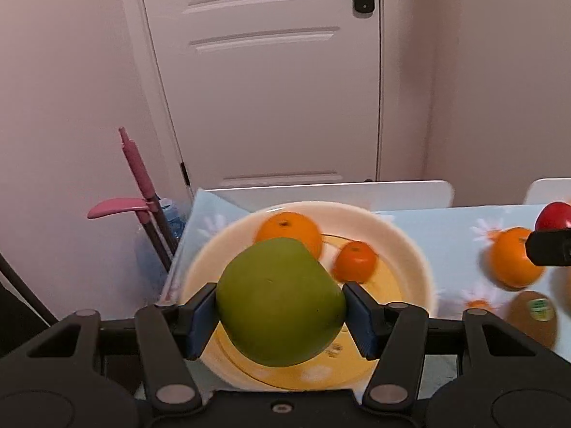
Operator: If the image is read out row by row starting from the top, is the large orange located at (285, 224) reached before the smooth yellow-green pear-shaped fruit located at (282, 309)?
Robot: yes
Operator: With y growing downward, would a filter keeping objects whose y is greater than the y of the large orange located at (285, 224) keep the smooth yellow-green pear-shaped fruit located at (282, 309)?
Robot: yes
